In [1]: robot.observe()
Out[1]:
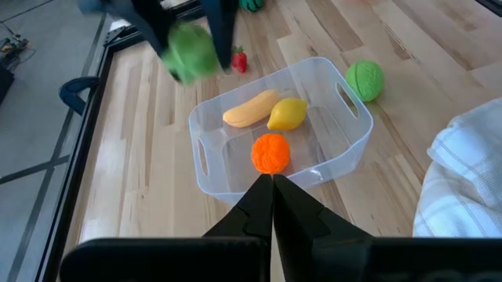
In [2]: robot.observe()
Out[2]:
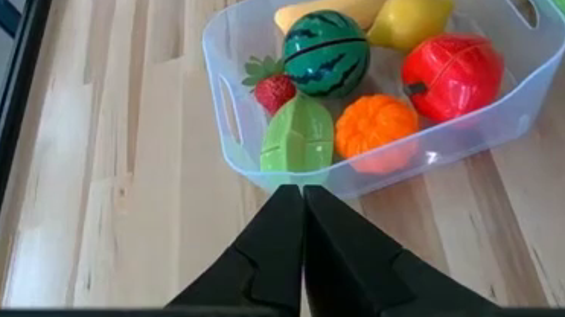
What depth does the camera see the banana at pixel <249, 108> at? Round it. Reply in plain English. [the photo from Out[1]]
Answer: Its depth is about 15 in.
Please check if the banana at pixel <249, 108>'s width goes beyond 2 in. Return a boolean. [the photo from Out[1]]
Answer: False
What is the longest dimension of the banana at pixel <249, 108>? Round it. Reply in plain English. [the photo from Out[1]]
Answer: About 4 in, I think.
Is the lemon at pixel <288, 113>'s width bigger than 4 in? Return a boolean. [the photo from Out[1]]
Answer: False
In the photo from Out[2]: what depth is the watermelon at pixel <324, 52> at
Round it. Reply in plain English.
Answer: It's about 13 in away.
